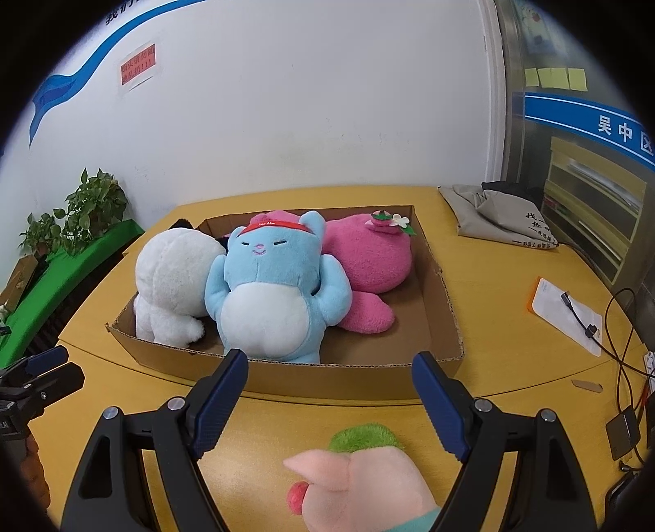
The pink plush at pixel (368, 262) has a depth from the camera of 336 millimeters.
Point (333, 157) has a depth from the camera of 826 millimeters.
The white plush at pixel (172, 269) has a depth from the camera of 276 millimeters.
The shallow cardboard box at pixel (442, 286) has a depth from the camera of 275 millimeters.
